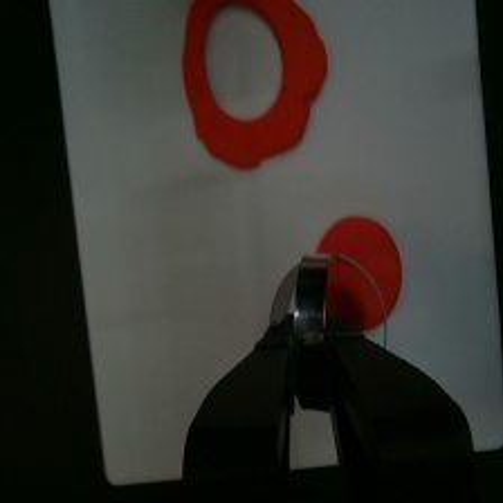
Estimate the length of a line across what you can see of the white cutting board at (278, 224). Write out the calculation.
Real span ≈ 26.8 cm
Edge pixels: (79, 243), (489, 206)
Span in pixels = sqrt((489 - 79)^2 + (243 - 206)^2) = 412 px
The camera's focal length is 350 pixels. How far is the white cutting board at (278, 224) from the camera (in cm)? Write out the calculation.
Depth = focal length * real span / span in pixels = 350 * 26.8 / 412 = 22.8 cm
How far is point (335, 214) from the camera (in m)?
0.220
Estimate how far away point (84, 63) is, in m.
0.237
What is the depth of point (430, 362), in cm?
21.7
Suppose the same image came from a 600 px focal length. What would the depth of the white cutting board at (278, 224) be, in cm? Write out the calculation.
Depth = focal length * real span / span in pixels = 600 * 26.8 / 412 = 39.0 cm
